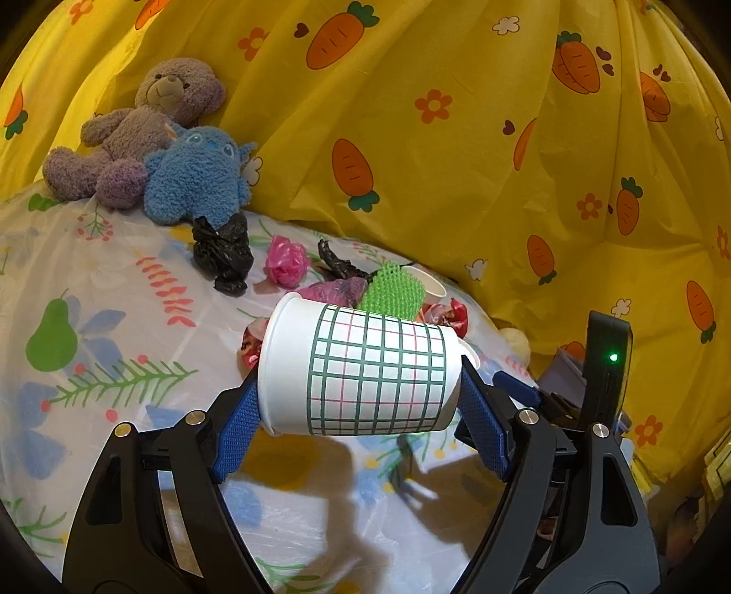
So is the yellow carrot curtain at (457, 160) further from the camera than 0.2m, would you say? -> yep
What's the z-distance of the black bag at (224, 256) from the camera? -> 0.292m
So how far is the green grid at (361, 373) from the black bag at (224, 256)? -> 0.260m
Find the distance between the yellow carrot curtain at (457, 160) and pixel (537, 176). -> 0.283m
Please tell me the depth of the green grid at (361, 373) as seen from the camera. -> 0.098m
